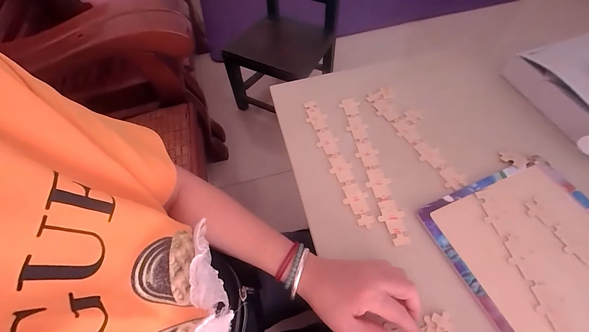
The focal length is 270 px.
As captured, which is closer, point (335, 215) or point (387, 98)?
point (335, 215)

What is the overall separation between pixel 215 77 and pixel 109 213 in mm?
1390

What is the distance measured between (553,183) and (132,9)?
0.962 metres

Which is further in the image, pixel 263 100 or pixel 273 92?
pixel 263 100

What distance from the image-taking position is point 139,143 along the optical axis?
0.936 ft

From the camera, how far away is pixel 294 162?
0.436 m

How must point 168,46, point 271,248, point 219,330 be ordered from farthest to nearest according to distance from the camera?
point 168,46, point 271,248, point 219,330

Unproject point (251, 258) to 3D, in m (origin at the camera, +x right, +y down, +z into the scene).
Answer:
(-0.052, 0.112, 0.324)

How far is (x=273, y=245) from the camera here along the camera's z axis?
0.322m

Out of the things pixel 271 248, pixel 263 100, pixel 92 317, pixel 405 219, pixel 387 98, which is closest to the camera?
pixel 92 317

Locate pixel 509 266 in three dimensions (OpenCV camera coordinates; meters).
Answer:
(0.267, 0.124, 0.333)

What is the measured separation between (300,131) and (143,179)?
0.876 ft

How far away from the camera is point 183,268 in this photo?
0.234m

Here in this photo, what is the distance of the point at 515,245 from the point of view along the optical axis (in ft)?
1.125

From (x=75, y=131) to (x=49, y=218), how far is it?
68mm

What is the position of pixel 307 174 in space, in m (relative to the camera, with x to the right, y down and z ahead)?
(0.021, 0.013, 0.424)

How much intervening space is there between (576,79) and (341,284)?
47.7cm

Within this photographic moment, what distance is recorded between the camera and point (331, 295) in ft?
0.939

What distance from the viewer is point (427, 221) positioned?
0.367 m

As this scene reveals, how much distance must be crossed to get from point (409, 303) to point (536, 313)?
0.507 feet

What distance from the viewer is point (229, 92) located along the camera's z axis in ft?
4.838

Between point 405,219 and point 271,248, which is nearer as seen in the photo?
point 271,248

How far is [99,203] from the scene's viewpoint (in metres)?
0.193
